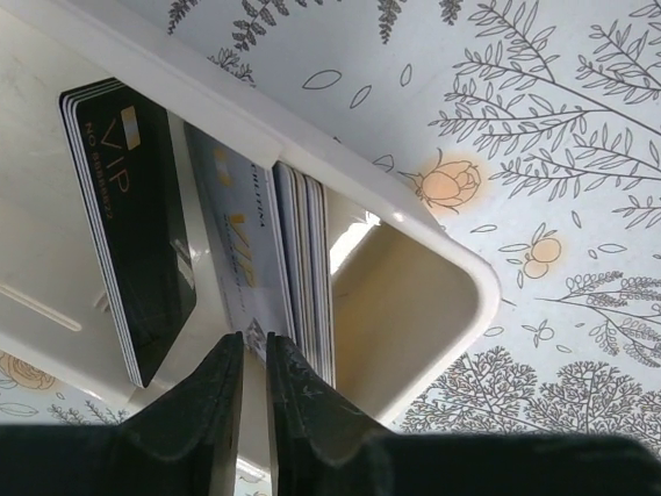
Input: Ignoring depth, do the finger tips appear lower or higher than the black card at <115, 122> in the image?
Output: The finger tips are lower in the image.
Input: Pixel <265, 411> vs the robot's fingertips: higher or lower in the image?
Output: Pixel <265, 411> is lower in the image.
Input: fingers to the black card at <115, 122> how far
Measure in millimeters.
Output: 73 mm from the fingertips.
